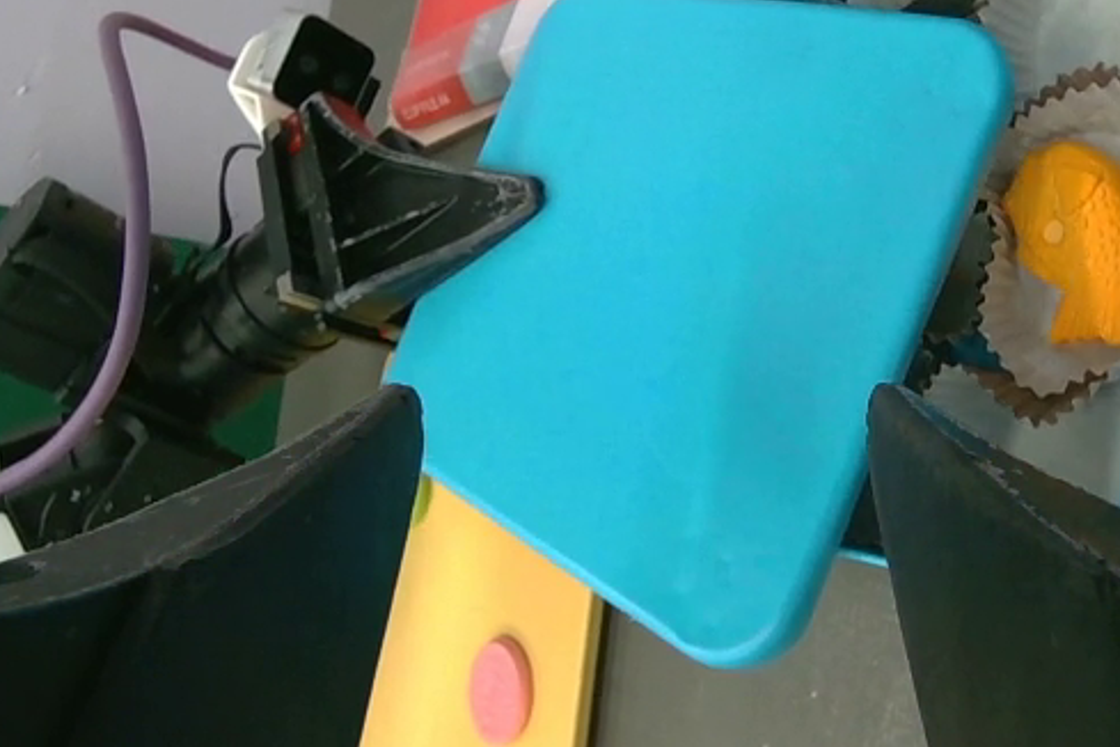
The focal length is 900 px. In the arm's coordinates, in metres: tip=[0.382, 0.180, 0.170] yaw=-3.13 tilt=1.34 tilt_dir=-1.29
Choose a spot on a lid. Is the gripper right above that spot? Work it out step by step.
Lid: pixel (649, 376)
Going straight down, the gripper lands at: (1057, 485)
Gap right in the picture ≈ -0.082 m
Gap up in the picture ≈ 0.032 m
Picture right, in the arm's axes = (cos(yaw), sin(yaw)) = (cos(-3.13), sin(-3.13)) = (-1.000, -0.012)
Picture up, in the arm's axes = (-sin(yaw), cos(yaw)) = (0.012, -1.000)
Move = gap right * picture right + gap up * picture up = -0.082 * (-1.000, -0.012) + 0.032 * (0.012, -1.000) = (0.082, -0.031) m
New position = tip + move = (0.382, 0.180) + (0.082, -0.031) = (0.464, 0.149) m
Length of the move = sqrt(0.082^2 + (-0.031)^2) = 0.088 m
Lined up (within 0.02 m)? 0.088 >= 0.02, so no
